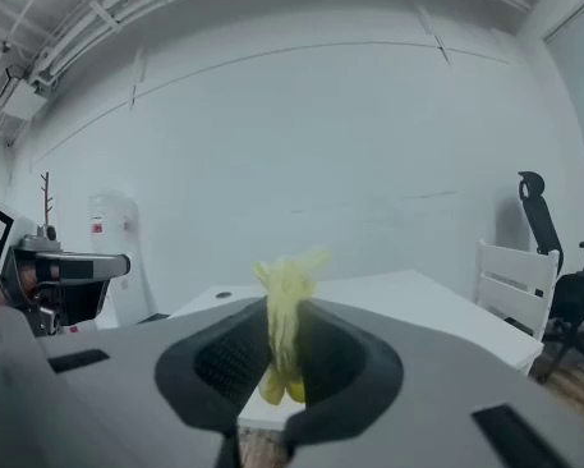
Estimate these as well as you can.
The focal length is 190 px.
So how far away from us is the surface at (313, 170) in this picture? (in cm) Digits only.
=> 100.2
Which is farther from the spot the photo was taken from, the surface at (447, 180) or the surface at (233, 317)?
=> surface at (447, 180)
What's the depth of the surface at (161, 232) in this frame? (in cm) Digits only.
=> 115.4
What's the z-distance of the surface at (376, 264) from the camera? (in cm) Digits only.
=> 101.9
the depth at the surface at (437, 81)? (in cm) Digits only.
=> 83.1
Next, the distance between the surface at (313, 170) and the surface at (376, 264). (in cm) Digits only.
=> 61.5
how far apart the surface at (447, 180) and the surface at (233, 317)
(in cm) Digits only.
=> 129.0
